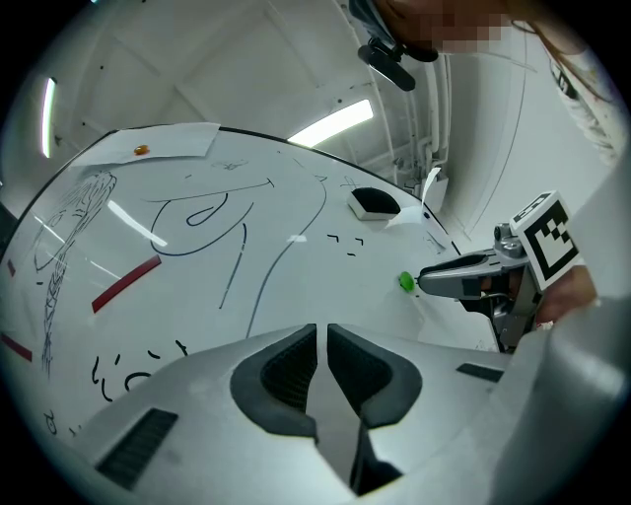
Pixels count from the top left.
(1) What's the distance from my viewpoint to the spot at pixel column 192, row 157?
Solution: It's 6.9 inches away.
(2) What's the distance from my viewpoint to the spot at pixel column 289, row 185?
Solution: It's 8.7 inches away.
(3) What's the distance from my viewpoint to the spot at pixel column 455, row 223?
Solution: It's 99.2 inches away.
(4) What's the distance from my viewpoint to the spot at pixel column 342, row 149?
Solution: It's 75.6 inches away.
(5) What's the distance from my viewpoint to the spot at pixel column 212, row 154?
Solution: It's 7.8 inches away.
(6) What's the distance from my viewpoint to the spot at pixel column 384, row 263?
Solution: It's 8.1 inches away.
